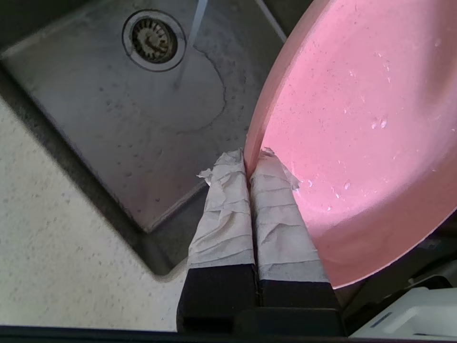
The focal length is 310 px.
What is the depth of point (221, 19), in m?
0.64
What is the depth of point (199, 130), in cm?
60.4
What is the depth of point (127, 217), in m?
0.54
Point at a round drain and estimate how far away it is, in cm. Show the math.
Pixel: (153, 32)
Endpoints: (123, 40), (184, 40)
Size in the image = 184 - 123 = 61 px
Actual size ~ 11.7 cm
Depth = focal length * actual size / size in the image = 310 * 11.7 / 61 = 59.5 cm
